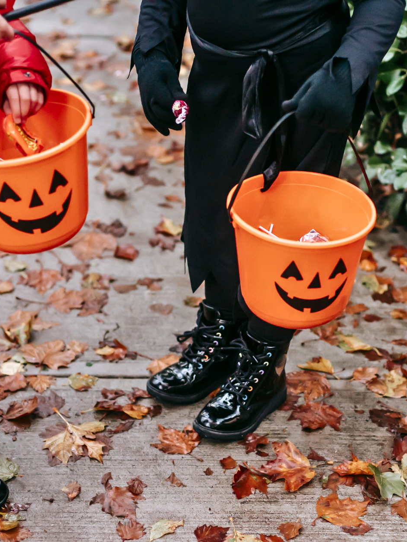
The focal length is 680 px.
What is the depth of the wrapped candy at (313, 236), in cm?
199.4
